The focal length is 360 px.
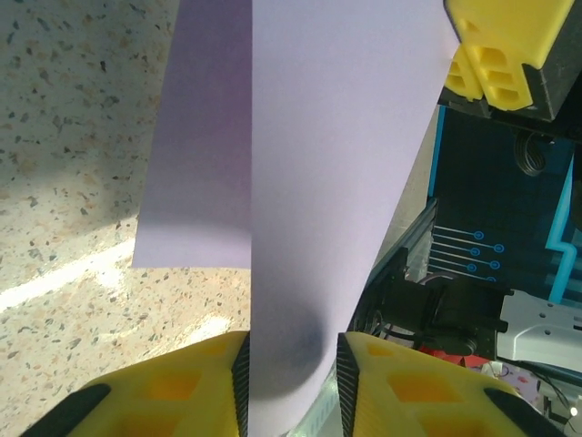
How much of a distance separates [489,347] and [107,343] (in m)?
0.38

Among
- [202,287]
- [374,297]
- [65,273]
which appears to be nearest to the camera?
[65,273]

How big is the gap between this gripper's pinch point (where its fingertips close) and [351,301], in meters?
0.03

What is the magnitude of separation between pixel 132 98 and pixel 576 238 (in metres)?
0.74

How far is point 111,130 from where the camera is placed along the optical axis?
133 mm

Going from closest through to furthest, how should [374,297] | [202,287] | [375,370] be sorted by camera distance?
[375,370], [202,287], [374,297]

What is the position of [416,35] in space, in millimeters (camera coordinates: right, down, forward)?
(36, -53, 102)

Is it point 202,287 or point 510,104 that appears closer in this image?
point 510,104

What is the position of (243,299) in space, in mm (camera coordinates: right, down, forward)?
(-31, 52, 227)

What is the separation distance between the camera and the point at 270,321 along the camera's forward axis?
0.282 feet

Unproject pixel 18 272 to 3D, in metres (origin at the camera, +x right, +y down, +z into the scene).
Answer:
(-0.091, 0.018, 0.117)

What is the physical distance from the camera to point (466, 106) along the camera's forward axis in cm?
16.6

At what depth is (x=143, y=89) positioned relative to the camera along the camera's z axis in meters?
0.14

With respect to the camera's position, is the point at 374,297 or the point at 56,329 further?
the point at 374,297

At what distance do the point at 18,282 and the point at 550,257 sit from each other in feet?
2.55

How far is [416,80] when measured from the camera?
109 millimetres

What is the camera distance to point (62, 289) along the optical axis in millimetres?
130

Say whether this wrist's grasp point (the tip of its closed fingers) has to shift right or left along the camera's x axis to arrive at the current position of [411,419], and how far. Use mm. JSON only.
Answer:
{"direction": "right", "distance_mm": 18}

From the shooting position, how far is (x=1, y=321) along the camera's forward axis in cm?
11.5

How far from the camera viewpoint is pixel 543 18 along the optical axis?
0.11 meters

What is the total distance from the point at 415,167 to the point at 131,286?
46.2 cm

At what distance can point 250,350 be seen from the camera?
0.278ft

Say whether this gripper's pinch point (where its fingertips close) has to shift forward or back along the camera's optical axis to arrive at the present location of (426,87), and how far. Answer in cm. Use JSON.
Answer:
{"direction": "forward", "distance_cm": 2.3}

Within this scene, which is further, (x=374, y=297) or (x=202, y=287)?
(x=374, y=297)

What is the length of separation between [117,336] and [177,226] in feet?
0.18

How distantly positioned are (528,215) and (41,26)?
0.73 m

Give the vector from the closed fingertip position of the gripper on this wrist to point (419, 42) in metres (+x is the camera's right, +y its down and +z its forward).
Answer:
(0.037, -0.086, 0.011)
